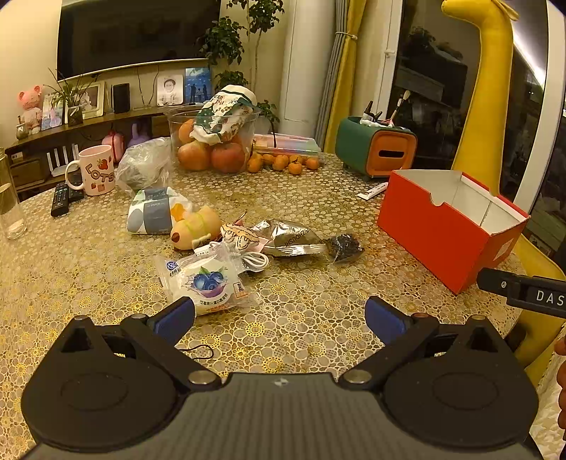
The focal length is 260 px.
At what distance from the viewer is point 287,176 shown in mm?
632

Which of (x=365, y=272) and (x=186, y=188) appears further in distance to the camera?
(x=186, y=188)

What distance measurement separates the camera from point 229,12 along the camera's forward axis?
1324 mm

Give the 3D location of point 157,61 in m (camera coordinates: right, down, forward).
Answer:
(-0.863, -1.222, 1.413)

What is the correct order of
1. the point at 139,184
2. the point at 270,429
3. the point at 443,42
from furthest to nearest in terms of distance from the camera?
the point at 443,42, the point at 139,184, the point at 270,429

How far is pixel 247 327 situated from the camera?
0.27 meters

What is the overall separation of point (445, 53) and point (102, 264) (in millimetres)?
2932

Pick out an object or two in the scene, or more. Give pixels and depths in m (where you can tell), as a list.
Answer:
- pink mug [97, 170]: 0.454 m
- coiled white cable [253, 261]
- silver foil packet [288, 238]: 0.355 m
- plastic bag [145, 166]: 0.471 m
- blueberry snack packet [207, 283]: 0.262 m
- peach squeeze toy [194, 228]: 0.346 m

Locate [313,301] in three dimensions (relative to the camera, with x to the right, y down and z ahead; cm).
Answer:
(4.0, 7.9, 31.2)

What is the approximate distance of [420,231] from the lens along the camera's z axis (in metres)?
0.38

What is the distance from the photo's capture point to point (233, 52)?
1451 mm

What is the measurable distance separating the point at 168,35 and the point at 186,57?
8.80 inches

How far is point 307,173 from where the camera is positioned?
66.3 centimetres

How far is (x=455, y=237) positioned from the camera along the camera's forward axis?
0.32 m

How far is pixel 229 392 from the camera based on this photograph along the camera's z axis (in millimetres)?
54

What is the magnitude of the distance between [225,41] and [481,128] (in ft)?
4.98

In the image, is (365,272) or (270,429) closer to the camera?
(270,429)

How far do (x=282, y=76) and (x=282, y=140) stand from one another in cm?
130.9
